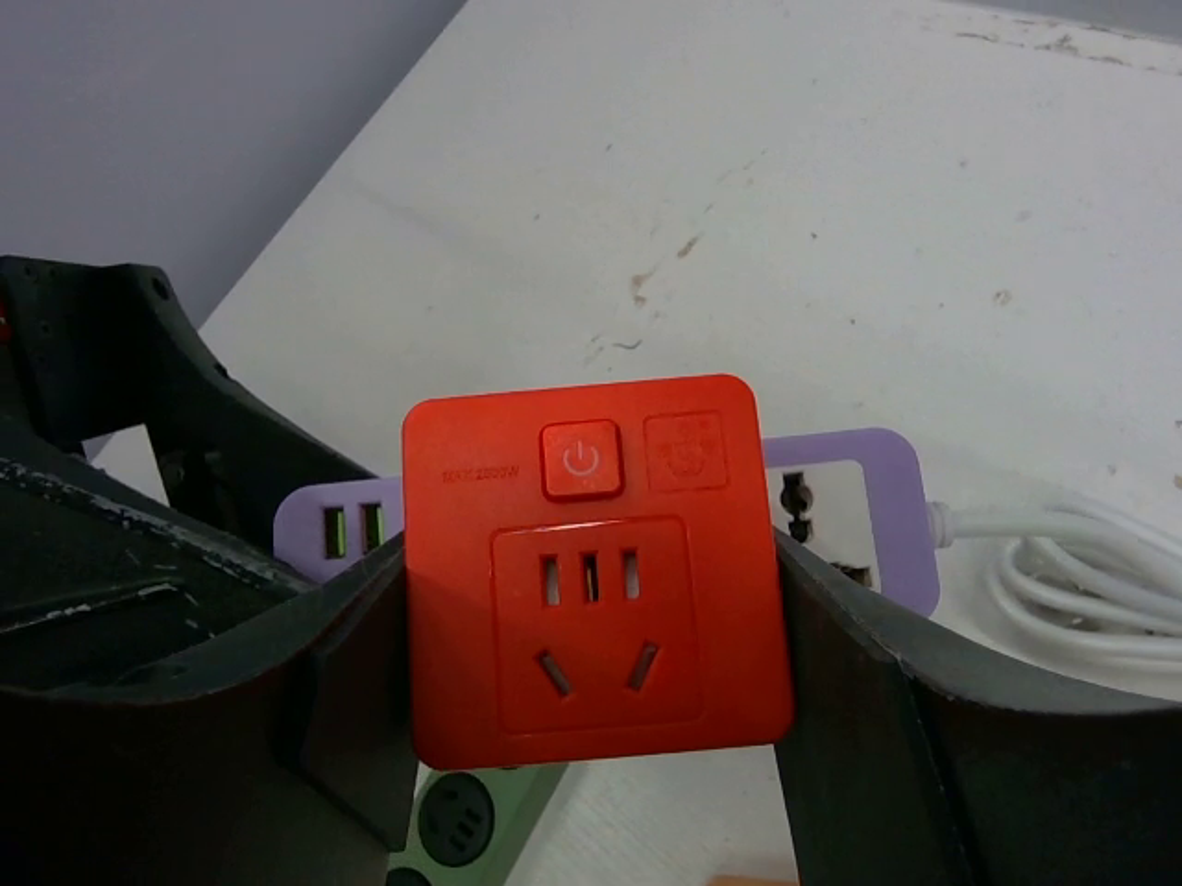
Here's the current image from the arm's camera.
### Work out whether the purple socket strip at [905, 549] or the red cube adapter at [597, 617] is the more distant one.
the purple socket strip

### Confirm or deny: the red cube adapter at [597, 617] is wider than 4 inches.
no

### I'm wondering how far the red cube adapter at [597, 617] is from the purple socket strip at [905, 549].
roughly 3.6 inches

